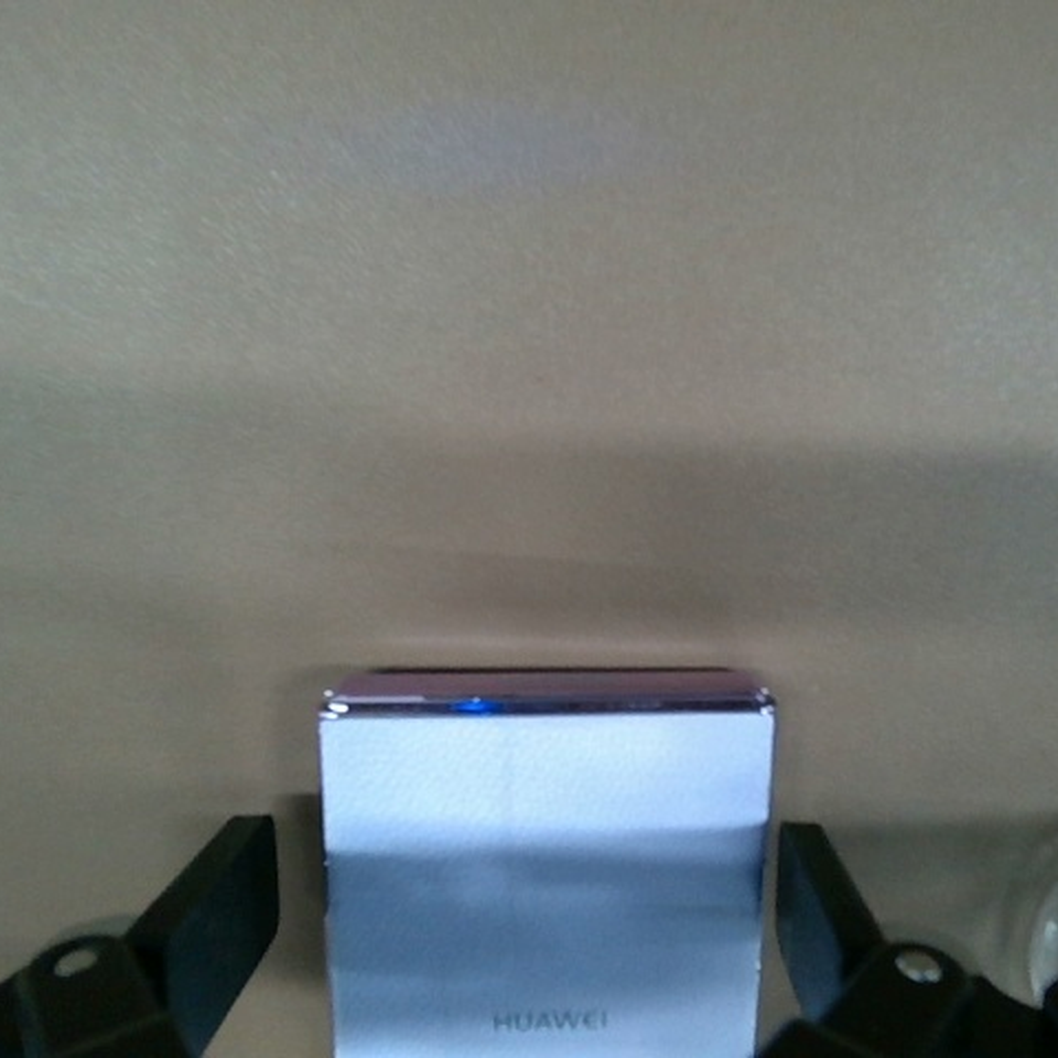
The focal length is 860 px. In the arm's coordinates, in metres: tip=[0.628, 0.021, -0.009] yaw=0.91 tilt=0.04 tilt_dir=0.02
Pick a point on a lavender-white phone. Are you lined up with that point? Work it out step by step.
Lavender-white phone: pixel (543, 851)
Spot straight below the gripper: (535, 843)
Error right in the image ≈ 0.002 m
Error up in the image ≈ 0.008 m
Image right, in the arm's axes = (cos(yaw), sin(yaw)) = (cos(0.91), sin(0.91)) = (0.614, 0.790)
Image up, in the arm's axes = (-sin(yaw), cos(yaw)) = (-0.790, 0.614)
Move = error right × image right + error up × image up = 0.002 × (0.614, 0.790) + 0.008 × (-0.790, 0.614) = (-0.005, 0.006) m
Target = tip + move = (0.628, 0.021) + (-0.005, 0.006) = (0.623, 0.027) m
Length of the move = √((-0.005)² + 0.006²) = 0.008 m
Lined up (within 0.02 m)? 0.008 < 0.02, so yes
